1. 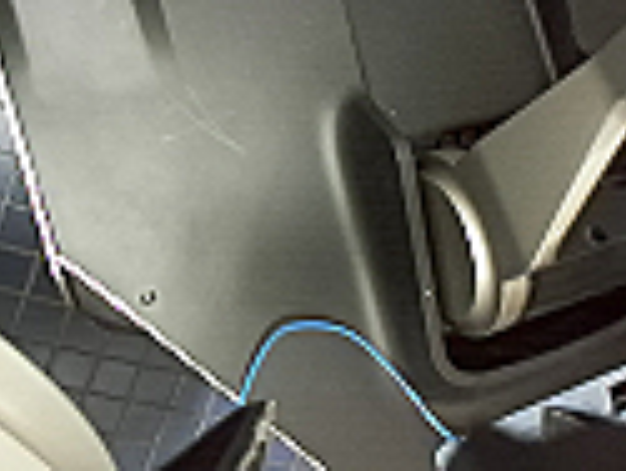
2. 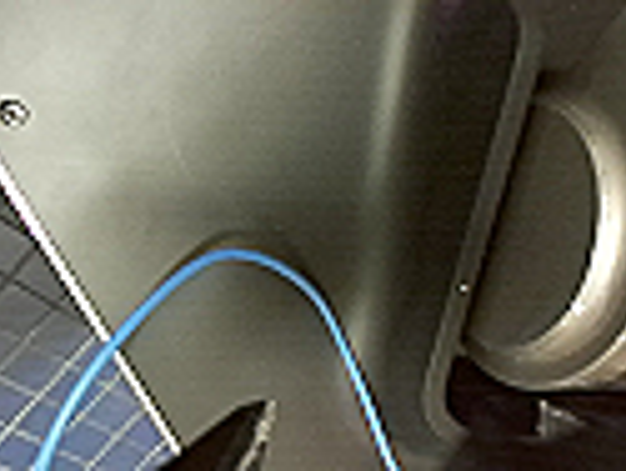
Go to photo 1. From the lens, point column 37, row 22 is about 281 mm away.
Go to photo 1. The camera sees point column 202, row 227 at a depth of 301 mm.
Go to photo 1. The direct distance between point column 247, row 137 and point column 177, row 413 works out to 462 mm.
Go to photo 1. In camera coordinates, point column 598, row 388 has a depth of 371 mm.
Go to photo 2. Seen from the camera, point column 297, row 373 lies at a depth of 211 mm.
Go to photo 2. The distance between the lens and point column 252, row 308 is 200 mm.
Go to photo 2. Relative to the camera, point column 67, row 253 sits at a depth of 177 mm.
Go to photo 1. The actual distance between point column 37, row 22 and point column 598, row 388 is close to 495 mm.
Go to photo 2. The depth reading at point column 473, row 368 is 256 mm.
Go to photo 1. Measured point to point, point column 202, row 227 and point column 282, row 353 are 102 mm apart.
